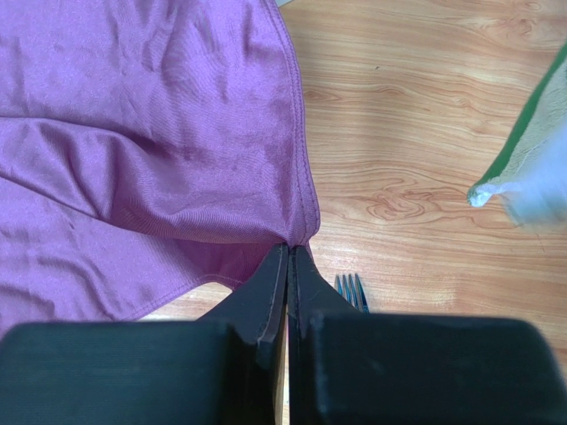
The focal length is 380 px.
The spot at [172, 105] lies at roughly 28.3 centimetres from the camera.
Depth-wise, the spot at [208, 144] exceeds the spot at [459, 336] by 25.0 centimetres.
The scene depth at the spot at [488, 105] is 30.4 centimetres.
The distance of the spot at [492, 32] from the spot at [49, 141] is about 35.5 centimetres.
